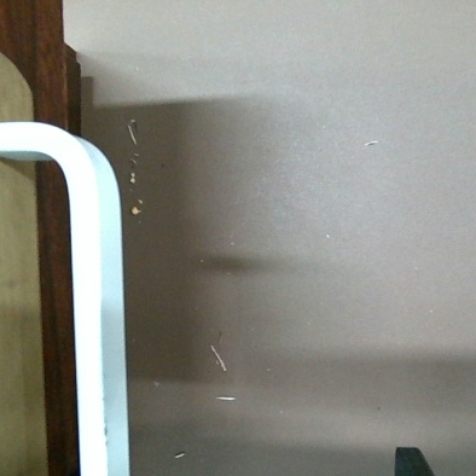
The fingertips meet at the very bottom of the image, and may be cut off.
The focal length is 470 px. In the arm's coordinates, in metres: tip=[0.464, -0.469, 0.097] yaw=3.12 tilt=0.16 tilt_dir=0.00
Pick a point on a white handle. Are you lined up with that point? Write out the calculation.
White handle: at (16, 140)
Going straight down, the gripper lands at: (299, 374)
Gap right in the picture ~ -0.053 m
Gap up in the picture ~ 0.104 m
Picture right, in the arm's axes = (cos(yaw), sin(yaw)) = (cos(3.12), sin(3.12)) = (-1.000, 0.022)
Picture up, in the arm's axes = (-sin(yaw), cos(yaw)) = (-0.022, -1.000)
Move = gap right * picture right + gap up * picture up = -0.053 * (-1.000, 0.022) + 0.104 * (-0.022, -1.000) = (0.051, -0.105) m
Goal = tip + move = (0.464, -0.469) + (0.051, -0.105) = (0.515, -0.574) m
Distance to move = sqrt(0.051**2 + (-0.105)**2) = 0.117 m
Lined up (within 0.02 m)? 0.117 >= 0.02, so no
